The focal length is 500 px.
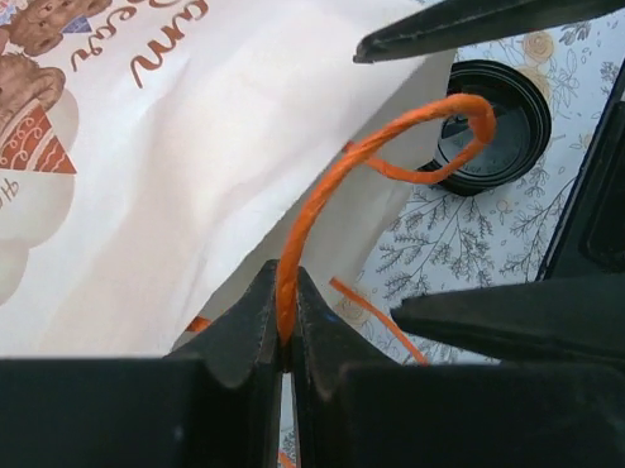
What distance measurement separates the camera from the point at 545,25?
103 mm

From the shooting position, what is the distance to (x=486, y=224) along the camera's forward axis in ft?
1.232

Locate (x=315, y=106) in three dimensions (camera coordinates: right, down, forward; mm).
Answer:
(1, -42, 164)

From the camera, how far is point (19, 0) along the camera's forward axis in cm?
21.2

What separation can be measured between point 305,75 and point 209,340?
111 mm

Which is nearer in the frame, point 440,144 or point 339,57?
point 339,57

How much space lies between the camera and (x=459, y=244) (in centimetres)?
37.0

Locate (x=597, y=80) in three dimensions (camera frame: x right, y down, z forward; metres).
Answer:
(0.231, -0.125, 0.404)

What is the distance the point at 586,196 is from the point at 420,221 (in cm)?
13.4

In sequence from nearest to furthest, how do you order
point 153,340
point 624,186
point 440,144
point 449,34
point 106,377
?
point 106,377
point 449,34
point 153,340
point 440,144
point 624,186

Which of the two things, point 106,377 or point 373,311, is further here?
point 373,311

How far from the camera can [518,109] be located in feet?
1.169

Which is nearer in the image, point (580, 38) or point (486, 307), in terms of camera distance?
point (486, 307)

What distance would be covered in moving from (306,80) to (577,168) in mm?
307

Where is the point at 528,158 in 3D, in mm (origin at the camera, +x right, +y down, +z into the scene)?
(147, -52, 343)

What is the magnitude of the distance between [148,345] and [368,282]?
0.218 metres

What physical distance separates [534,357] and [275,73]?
0.120m

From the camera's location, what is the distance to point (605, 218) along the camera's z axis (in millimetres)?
384

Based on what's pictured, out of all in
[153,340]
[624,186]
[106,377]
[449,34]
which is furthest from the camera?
[624,186]

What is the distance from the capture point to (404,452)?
3.4 cm

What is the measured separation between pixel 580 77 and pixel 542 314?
1.192ft

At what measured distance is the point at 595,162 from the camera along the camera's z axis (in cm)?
39.2

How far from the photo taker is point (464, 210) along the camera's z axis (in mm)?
374
